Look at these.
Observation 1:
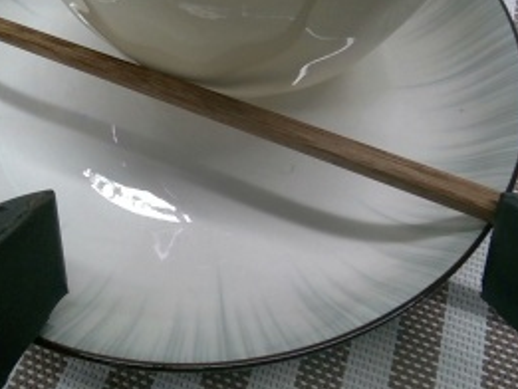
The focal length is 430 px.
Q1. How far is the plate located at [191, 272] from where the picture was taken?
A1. about 11.1 cm

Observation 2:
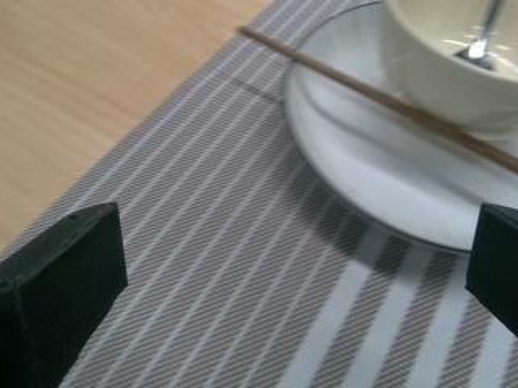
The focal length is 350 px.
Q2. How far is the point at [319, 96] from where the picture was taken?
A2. about 21.5 cm

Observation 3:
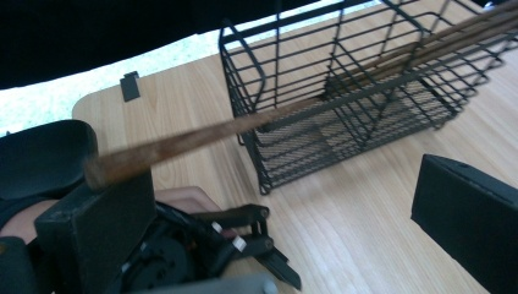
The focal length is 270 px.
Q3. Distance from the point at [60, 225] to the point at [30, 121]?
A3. about 152.4 cm

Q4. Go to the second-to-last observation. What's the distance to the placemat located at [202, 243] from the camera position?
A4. about 18.2 cm

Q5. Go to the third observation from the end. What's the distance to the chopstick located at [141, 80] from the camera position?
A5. about 10.6 cm

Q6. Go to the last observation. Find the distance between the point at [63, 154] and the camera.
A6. about 27.4 cm

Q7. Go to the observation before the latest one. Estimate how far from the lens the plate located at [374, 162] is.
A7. about 19.6 cm

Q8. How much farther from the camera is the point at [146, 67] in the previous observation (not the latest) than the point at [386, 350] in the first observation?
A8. 13.3 cm

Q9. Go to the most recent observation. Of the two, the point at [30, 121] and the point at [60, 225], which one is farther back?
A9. the point at [30, 121]

